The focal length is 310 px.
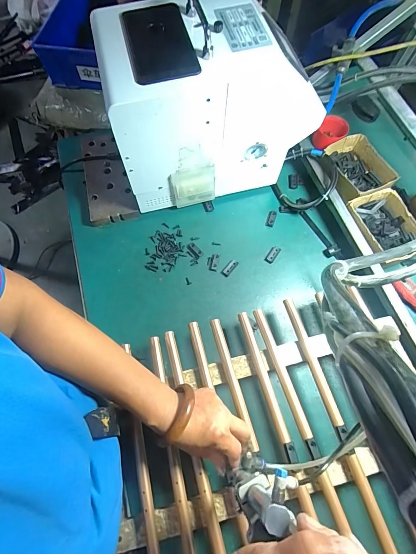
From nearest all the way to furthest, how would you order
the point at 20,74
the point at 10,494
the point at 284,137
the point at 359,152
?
the point at 10,494 < the point at 284,137 < the point at 359,152 < the point at 20,74

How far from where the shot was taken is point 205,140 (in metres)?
0.502

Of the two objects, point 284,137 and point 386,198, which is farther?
point 386,198

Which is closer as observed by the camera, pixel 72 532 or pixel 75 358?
pixel 72 532

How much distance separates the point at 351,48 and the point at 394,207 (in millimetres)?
335

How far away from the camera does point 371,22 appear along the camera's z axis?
60.3 cm

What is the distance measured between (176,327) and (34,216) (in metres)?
1.486

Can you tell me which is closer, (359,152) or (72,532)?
(72,532)

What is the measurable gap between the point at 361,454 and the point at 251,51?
1.960ft

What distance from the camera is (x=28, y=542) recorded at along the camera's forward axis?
21.8 centimetres

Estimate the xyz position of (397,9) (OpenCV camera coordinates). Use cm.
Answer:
(35.7, -50.5, 57.7)

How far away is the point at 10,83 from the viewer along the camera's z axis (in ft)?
6.786

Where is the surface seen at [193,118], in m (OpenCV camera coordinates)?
(-0.023, -0.237, 0.448)

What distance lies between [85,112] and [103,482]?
3.804 feet

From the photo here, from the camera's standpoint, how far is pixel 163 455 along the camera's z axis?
1.746 feet

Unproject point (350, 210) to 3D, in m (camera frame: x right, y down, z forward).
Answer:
(0.280, -0.133, 0.625)

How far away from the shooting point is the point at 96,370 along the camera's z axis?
0.375 m

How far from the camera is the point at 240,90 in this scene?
0.431m

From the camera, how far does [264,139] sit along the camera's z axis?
21.07 inches

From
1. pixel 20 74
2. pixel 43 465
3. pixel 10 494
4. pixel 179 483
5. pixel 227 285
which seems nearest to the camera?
pixel 10 494

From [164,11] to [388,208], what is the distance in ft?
1.794

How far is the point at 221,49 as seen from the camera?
0.430 m

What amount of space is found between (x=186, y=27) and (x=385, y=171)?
47.9 cm
